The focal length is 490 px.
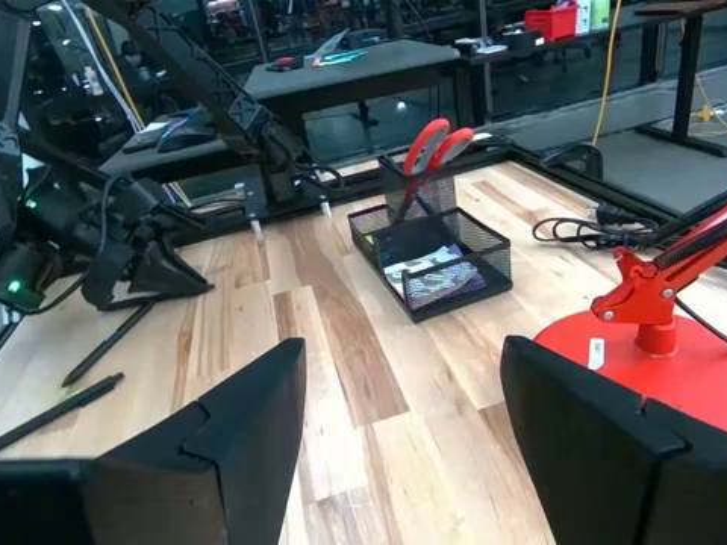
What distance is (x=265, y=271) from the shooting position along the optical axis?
60.0 cm

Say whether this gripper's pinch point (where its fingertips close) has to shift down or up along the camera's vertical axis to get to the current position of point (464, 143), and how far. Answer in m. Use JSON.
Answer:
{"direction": "up", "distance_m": 0.151}

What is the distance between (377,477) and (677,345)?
219 millimetres

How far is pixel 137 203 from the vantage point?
531 millimetres

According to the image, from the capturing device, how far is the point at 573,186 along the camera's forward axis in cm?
64.6

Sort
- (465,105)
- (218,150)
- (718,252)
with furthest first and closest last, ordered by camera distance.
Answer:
(465,105) → (218,150) → (718,252)

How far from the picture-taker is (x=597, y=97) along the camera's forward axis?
12.415 feet

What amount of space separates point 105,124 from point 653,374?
385.6 centimetres

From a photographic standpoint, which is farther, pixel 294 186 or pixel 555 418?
pixel 294 186

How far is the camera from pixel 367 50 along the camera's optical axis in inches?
49.53

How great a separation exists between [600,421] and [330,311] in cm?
43.5

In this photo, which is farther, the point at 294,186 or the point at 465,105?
the point at 465,105

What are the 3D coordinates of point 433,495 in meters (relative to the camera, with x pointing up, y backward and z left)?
(-0.136, -0.296, -0.043)

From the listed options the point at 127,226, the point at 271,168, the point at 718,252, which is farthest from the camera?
the point at 271,168

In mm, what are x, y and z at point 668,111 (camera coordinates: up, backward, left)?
(1198, -3596, -2267)

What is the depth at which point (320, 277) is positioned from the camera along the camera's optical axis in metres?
0.563

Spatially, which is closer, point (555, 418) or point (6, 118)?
point (555, 418)

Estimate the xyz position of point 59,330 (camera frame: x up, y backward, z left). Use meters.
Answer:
(-0.067, -0.563, 0.351)

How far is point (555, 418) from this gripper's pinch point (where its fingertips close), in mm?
36

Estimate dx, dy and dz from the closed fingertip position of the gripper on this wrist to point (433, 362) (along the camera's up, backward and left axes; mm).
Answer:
(-55, -292, -47)

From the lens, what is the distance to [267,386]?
0.078 m

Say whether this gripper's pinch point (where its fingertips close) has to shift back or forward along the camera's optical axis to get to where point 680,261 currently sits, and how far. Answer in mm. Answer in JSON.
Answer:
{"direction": "forward", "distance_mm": 180}

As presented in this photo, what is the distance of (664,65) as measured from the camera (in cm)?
382.9

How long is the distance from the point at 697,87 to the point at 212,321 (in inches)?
170.46

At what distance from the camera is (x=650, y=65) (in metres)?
3.785

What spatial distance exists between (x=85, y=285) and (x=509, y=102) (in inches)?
146.43

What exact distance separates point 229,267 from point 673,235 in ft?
1.614
